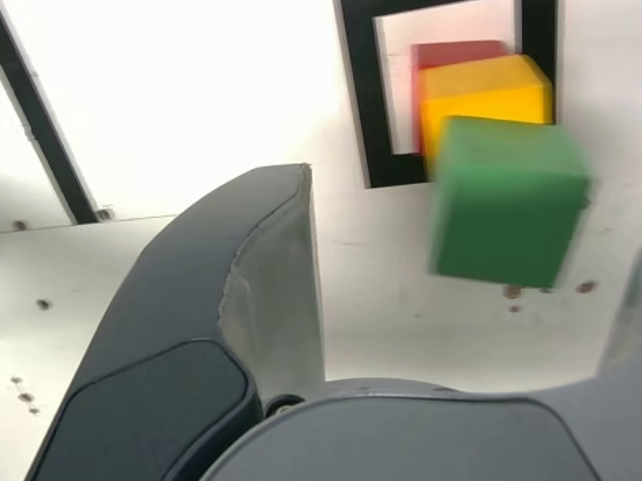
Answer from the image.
does the tape strip at x=23, y=96 sit closer to the lens than the green cube at x=506, y=200 does
Reply YES or NO. NO
how far away is the yellow cube at x=487, y=93 from the camera in this shot
(Unit: m) 0.177 m
depth from camera for the point at x=179, y=25
(Unit: m) 0.258 m
Quick check: how far is the tape strip at x=23, y=96 from the green cube at x=506, y=200 (m)? 0.269 m
Ranking the point at x=475, y=229 and the point at x=387, y=86 by distance from the camera, which comes out farther? The point at x=387, y=86
Estimate how far the yellow cube at x=487, y=93 lies from the point at x=505, y=139 in the physical scene. (Unit: m) 0.022 m
i need the depth for the point at x=505, y=139
(Unit: m) 0.165 m
